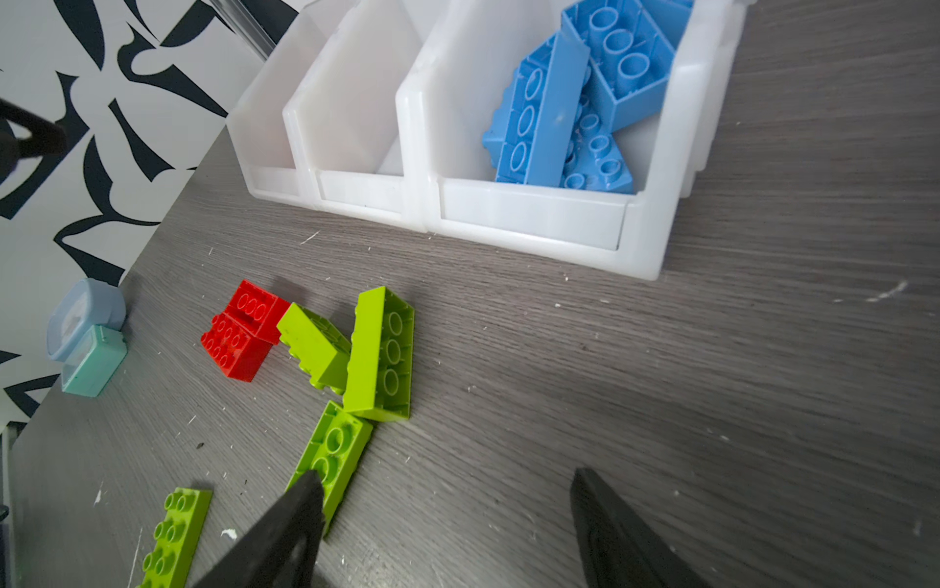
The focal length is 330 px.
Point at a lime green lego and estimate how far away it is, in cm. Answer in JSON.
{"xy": [377, 397], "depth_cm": 17.3}
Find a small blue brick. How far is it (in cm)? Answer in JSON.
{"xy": [595, 166], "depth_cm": 16.3}
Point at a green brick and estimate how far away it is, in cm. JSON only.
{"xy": [340, 435], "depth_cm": 19.0}
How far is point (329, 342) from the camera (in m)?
0.190
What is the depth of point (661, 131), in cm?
10.6
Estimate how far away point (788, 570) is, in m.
0.099
